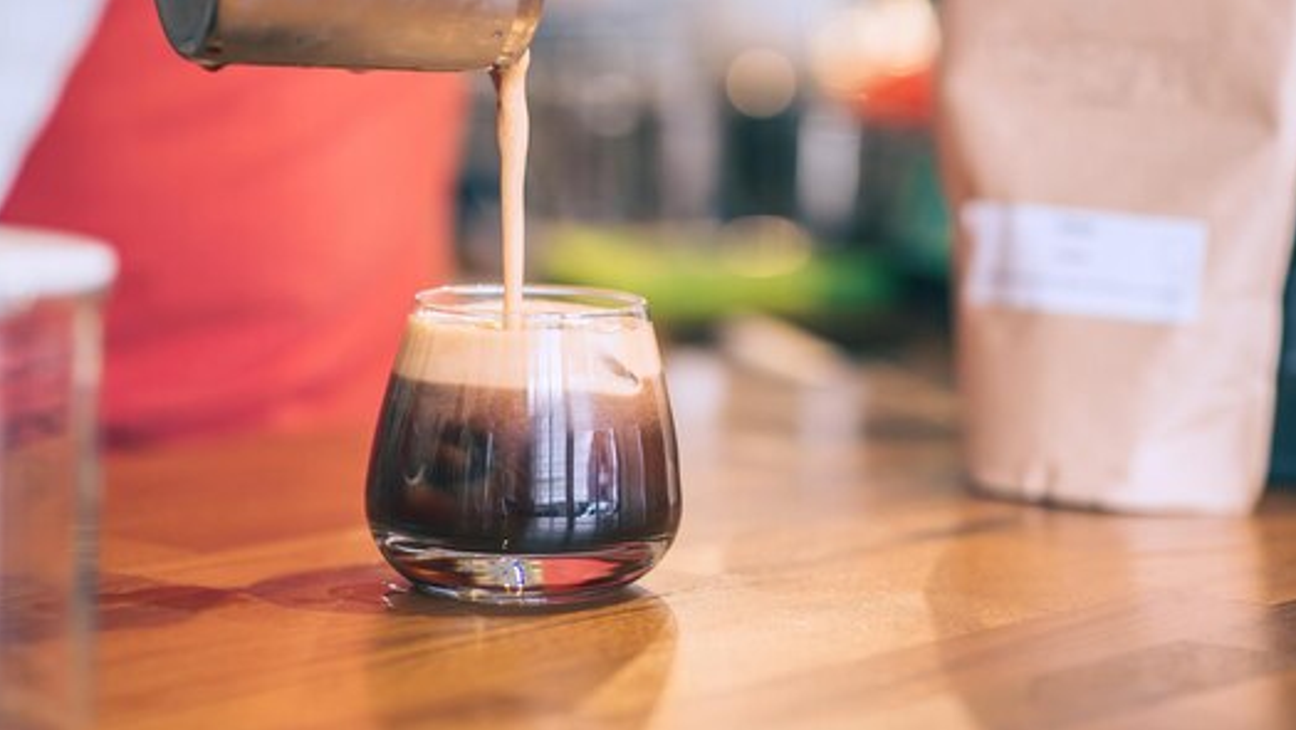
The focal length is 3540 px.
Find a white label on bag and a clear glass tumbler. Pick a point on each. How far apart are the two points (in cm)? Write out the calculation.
White label on bag: at (1084, 261), depth: about 107.2 cm
Clear glass tumbler: at (525, 446), depth: about 87.7 cm
Difference in the image plane: about 16.6 cm
Depth difference = 107.2 - 87.7 = 19.5 cm
Straight-line distance = sqrt(difference in the image plane^2 + depth difference^2) = sqrt(16.6^2 + 19.5^2) = 25.6 cm
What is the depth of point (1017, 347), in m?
1.083
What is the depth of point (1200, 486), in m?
1.064
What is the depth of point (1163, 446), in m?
1.063
